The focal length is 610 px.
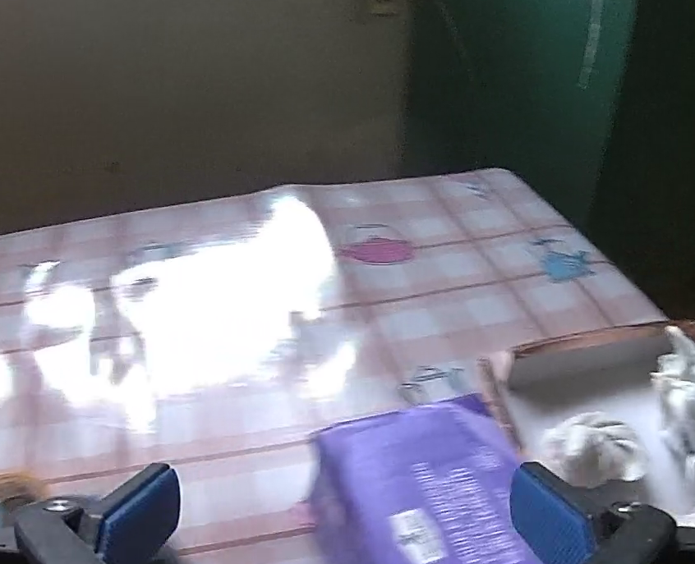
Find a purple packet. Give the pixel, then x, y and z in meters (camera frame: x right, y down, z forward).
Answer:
[432,512], at (0.036, 0.098, 0.248)

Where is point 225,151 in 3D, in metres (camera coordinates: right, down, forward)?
(-0.239, -0.260, 1.184)

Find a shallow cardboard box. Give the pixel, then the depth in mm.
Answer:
(584, 358), 409 mm

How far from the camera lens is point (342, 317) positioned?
1.545 feet

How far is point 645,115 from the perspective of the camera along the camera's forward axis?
764 mm

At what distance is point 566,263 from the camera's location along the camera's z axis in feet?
1.77

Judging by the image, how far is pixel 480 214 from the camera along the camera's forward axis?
23.86 inches

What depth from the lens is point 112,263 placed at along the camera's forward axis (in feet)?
1.71

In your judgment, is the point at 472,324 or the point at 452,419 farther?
the point at 472,324

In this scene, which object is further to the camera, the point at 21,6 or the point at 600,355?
the point at 21,6

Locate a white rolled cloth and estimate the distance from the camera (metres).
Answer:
(596, 456), 0.316 metres

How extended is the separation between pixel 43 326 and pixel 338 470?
11.94 inches

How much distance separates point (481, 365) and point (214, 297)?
218 millimetres

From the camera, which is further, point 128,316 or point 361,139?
point 361,139

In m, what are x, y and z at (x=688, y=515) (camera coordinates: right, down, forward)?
(0.204, 0.135, 0.306)

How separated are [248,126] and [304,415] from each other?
0.89 meters

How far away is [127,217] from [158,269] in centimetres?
10.5

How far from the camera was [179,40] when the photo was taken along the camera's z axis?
3.370 ft

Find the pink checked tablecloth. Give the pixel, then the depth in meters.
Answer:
(103, 332), 0.447 meters

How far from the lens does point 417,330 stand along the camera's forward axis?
46.2cm

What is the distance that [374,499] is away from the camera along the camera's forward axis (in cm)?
25.3
